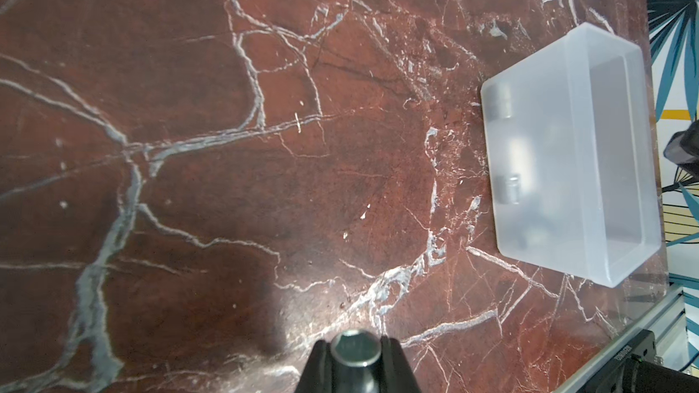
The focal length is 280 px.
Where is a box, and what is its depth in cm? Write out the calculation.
Pixel: (571, 158)
Edges: (559, 39), (582, 277)
Apparent span = √((582 − 559)² + (277 − 39)²) = 239 px
Physical span ≈ 13.6 cm
Distance = focal length × physical span ÷ apparent span = 280 × 13.6 ÷ 239 = 15.9 cm
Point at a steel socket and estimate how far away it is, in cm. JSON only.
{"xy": [354, 349], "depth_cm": 8.4}
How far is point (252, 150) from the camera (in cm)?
13.1
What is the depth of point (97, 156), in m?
0.10
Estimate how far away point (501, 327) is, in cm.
22.4
